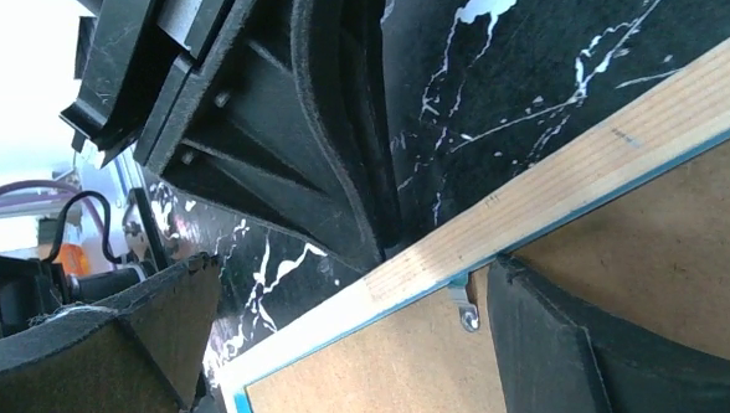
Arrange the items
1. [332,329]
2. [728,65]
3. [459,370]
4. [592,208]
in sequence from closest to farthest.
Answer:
1. [728,65]
2. [592,208]
3. [459,370]
4. [332,329]

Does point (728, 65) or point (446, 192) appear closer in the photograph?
point (728, 65)

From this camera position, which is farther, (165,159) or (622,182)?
(165,159)

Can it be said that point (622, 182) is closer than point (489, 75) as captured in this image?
Yes

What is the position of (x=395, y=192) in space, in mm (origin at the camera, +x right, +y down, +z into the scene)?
(11, -5, 184)

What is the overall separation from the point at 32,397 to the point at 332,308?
150mm

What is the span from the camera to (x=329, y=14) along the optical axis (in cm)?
11.8

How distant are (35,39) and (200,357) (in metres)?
0.56

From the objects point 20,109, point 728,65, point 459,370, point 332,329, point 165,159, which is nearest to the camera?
point 728,65

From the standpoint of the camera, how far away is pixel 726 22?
0.11 meters

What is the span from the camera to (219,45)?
0.400 feet

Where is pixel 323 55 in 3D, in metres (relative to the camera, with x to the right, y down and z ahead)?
(-0.010, -0.035, 0.125)

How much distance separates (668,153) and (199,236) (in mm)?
323

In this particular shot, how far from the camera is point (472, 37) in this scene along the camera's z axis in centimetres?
16.2

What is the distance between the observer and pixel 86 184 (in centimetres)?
64.8

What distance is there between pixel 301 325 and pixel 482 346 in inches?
3.75

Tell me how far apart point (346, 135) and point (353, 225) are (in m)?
0.03

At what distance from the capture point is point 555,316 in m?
0.10

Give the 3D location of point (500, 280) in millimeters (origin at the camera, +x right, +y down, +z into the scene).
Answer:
(33, 18, 131)

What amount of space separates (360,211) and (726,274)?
0.09 meters

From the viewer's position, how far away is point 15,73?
0.58 meters

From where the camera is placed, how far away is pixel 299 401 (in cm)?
27.0

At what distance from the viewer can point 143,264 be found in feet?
1.53
